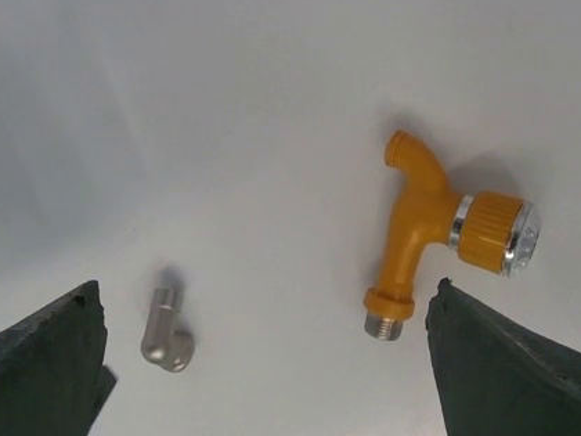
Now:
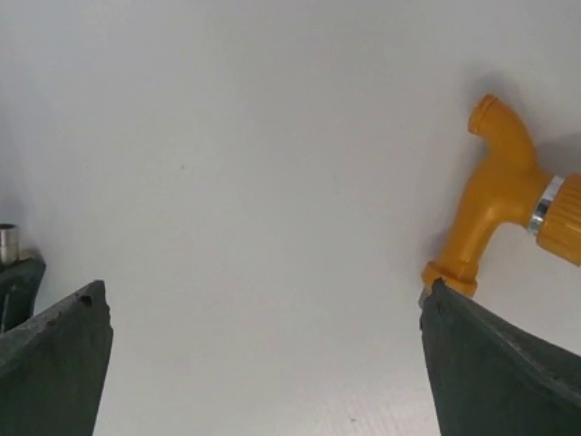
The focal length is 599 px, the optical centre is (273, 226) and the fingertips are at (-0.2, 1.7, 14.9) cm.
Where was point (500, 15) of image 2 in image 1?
[398, 61]
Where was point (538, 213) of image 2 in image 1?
[455, 231]
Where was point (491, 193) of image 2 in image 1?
[413, 218]
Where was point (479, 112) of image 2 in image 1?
[392, 147]
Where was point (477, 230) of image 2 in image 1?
[406, 253]
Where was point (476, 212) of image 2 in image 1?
[403, 237]
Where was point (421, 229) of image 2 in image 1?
[357, 260]
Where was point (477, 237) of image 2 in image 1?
[407, 260]
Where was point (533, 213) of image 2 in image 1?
[450, 231]
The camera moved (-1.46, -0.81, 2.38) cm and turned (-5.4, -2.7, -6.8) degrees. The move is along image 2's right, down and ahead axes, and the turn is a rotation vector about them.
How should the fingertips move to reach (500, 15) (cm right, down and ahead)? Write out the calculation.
Match in image 1: (398, 61)
Lens distortion: small
Without the rotation = (398, 61) rotated by (5.4, 2.7, 6.8) degrees = (455, 15)
Parallax in x = 455 - 500 = -45 px
Pixels from centre = 455 - 273 = 182 px
Depth = (focal length · move right - pixels from centre · move ahead) / parallax = (599 · (-1.46) - 182 · 2.38) / (-45) = (-874.54 - 433.16) / (-45) = -1307.7 / (-45) = 29.1 cm
Right of the camera = (x - centre x) · depth / focal length = (500 - 273) · 29.1 / 599 = 11.0 cm
Down from the camera = (y - centre y) · depth / focal length = (15 - 226) · 29.1 / 599 = -10.3 cm
From the fingertips = (right, down, depth) - fingertips = (11.0, -10.3, 29.1) - (-0.2, 1.7, 14.9) = (11.2, -12.0, 14.2) cm
Between the fingers? no
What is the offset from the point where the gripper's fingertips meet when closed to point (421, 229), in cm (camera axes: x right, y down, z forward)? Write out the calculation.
Match in image 1: (357, 260)
Lens distortion: small
Without the rotation = (357, 260) rotated by (5.4, 2.7, 6.8) degrees = (384, 215)
Parallax in x = 384 - 421 = -37 px
Pixels from centre = 384 - 273 = 111 px
Depth = (focal length · move right - pixels from centre · move ahead) / parallax = (599 · (-1.46) - 111 · 2.38) / (-37) = (-874.54 - 264.18) / (-37) = -1138.72 / (-37) = 30.8 cm
Right of the camera = (x - centre x) · depth / focal length = (421 - 273) · 30.8 / 599 = 7.6 cm
Down from the camera = (y - centre y) · depth / focal length = (229 - 226) · 30.8 / 599 = 0.2 cm
From the fingertips = (right, down, depth) - fingertips = (7.6, 0.2, 30.8) - (-0.2, 1.7, 14.9) = (7.8, -1.5, 15.9) cm
Between the fingers? no
